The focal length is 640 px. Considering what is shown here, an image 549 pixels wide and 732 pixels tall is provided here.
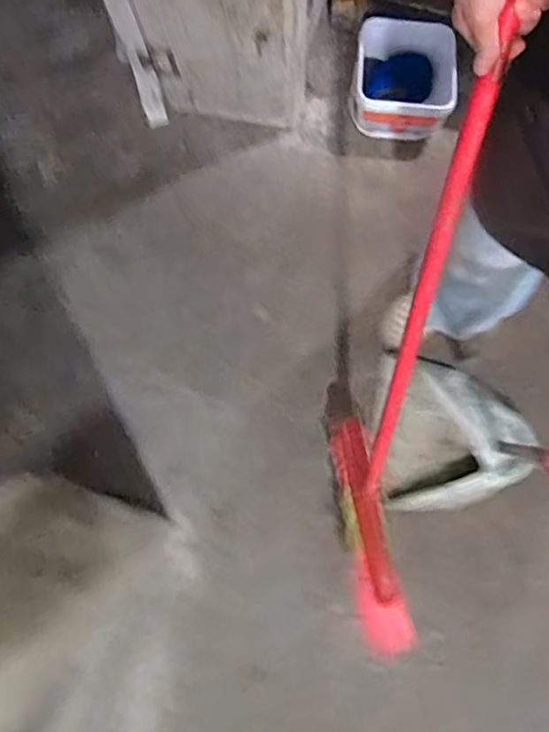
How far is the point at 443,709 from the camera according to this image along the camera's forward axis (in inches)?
51.20

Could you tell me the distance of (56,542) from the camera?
96.2cm

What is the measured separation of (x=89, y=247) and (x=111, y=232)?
50mm

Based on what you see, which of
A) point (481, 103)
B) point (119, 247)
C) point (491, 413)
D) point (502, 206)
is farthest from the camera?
point (119, 247)

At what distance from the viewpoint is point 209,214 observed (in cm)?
134.2

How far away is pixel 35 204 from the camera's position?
4.316 ft

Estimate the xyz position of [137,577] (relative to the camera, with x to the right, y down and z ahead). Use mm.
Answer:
(-213, 311, 1217)

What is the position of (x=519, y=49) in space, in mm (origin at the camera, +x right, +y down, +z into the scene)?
(200, -258, 463)

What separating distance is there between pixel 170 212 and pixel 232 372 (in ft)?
1.161

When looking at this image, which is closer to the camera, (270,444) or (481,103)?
(481,103)

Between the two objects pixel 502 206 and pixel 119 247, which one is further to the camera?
pixel 119 247

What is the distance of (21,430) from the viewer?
1262mm

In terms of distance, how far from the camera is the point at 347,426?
3.840ft

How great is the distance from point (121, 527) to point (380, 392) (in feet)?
1.649

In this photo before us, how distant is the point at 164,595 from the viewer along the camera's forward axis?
124.8cm

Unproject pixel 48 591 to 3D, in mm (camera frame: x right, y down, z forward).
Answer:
(-225, 208, 777)

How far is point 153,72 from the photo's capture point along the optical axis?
1.170 m

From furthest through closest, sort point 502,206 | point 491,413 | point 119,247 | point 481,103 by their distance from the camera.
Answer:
1. point 119,247
2. point 491,413
3. point 502,206
4. point 481,103

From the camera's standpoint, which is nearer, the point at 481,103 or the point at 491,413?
the point at 481,103

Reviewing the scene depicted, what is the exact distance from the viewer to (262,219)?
133.8 centimetres

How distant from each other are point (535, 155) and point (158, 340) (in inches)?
34.73

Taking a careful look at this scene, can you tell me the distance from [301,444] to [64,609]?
23.91 inches

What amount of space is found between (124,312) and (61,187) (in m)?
0.293
